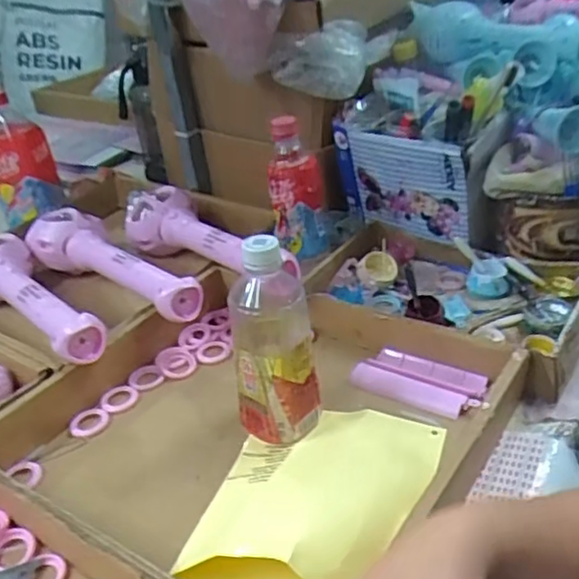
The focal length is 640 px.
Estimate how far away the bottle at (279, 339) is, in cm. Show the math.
Endpoints: (262, 234), (285, 444)
Actual span ≈ 18.0 cm
Span in pixels = √((285 - 262)² + (444 - 234)²) = 211 px
Distance = focal length · actual span / span in pixels = 640 · 18.0 / 211 = 54.6 cm
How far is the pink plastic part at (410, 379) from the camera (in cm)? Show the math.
Endpoints: (356, 365), (481, 402)
Actual span ≈ 12.6 cm
Span in pixels = √((481 - 356)² + (402 - 365)²) = 130 px
Distance = focal length · actual span / span in pixels = 640 · 12.6 / 130 = 62.0 cm
